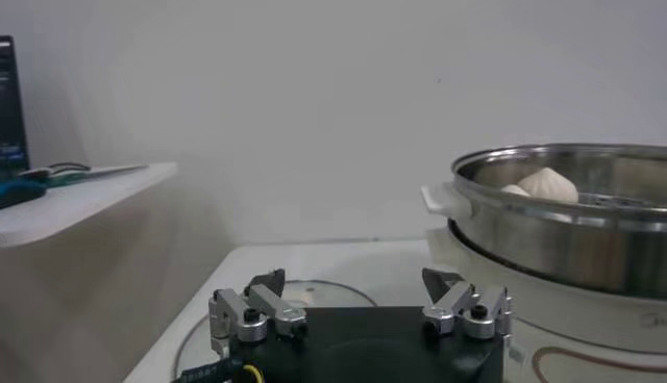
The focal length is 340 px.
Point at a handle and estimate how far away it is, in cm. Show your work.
Location: (445, 201)
Edge pixels: (427, 205), (466, 198)
Size in pixels = sqrt((466 - 427)^2 + (205 - 198)^2) = 40 px
Actual size ≈ 4.1 cm
Depth = focal length * actual size / size in pixels = 340 * 4.1 / 40 = 34.8 cm
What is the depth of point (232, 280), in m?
0.63
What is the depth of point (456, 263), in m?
0.38
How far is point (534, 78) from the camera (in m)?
0.64
